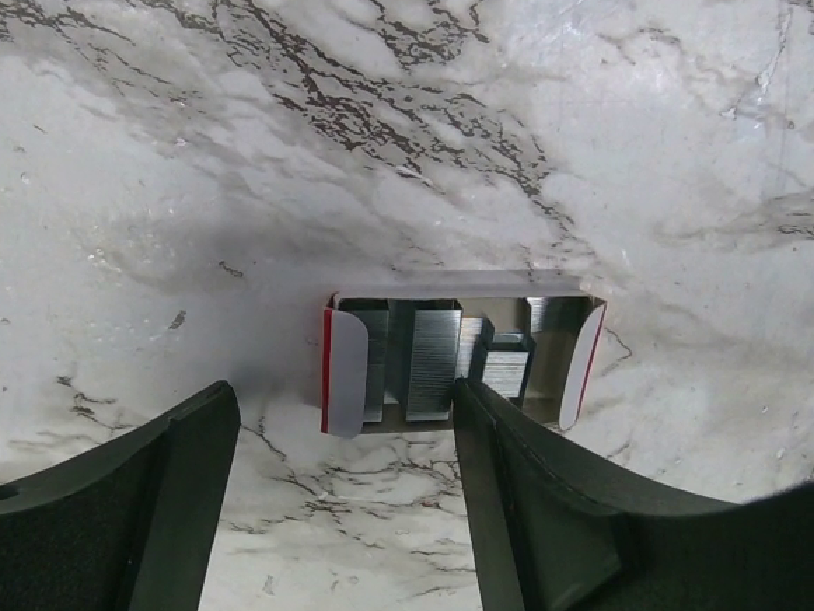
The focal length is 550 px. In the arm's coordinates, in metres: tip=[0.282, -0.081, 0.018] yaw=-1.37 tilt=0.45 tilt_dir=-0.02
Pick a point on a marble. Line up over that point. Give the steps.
Marble: at (161, 161)
Going straight down, the gripper lands at: (344, 390)
Gap right in the image ≈ -0.040 m
Gap up in the image ≈ 0.061 m
Image right, in the arm's axes = (cos(yaw), sin(yaw)) = (cos(-1.37), sin(-1.37)) = (0.199, -0.980)
Image up, in the arm's axes = (-sin(yaw), cos(yaw)) = (0.980, 0.199)
Move = gap right * image right + gap up * image up = -0.040 * (0.199, -0.980) + 0.061 * (0.980, 0.199) = (0.052, 0.051) m
New position = tip + move = (0.282, -0.081) + (0.052, 0.051) = (0.334, -0.030) m
Distance to move = sqrt(0.052^2 + 0.051^2) = 0.073 m
Lined up before moving (within 0.02 m)? 0.073 >= 0.02, so no
